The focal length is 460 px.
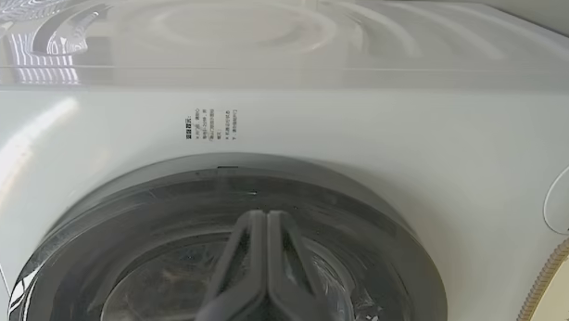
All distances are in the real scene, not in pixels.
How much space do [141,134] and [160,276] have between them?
0.160 m

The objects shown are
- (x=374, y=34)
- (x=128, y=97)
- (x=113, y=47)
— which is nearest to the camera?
(x=128, y=97)

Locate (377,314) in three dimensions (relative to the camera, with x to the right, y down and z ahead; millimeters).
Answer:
(93, 154, 466)

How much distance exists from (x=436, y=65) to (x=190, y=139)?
0.785 feet

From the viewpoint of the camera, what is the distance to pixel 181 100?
366 mm

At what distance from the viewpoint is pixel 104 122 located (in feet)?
1.209

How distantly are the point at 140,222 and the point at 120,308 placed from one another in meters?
0.140

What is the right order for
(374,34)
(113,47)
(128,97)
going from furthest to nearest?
1. (374,34)
2. (113,47)
3. (128,97)

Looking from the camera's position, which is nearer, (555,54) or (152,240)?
(152,240)

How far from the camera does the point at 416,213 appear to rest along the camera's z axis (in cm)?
45.0

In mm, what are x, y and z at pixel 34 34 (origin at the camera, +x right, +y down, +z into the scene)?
(-265, -133, 464)

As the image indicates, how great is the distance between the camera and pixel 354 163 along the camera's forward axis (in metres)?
0.414

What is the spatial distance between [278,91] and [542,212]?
0.295 meters

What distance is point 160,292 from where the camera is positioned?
472 mm

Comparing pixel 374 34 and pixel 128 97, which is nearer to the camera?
pixel 128 97

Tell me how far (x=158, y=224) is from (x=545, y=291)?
0.367m

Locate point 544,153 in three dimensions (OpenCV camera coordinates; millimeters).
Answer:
(236, -6, 429)

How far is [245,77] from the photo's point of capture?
15.31 inches

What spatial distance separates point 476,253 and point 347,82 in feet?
0.780

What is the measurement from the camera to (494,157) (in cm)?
42.5

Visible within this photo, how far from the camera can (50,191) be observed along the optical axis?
1.300 ft

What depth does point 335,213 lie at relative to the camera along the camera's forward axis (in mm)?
384
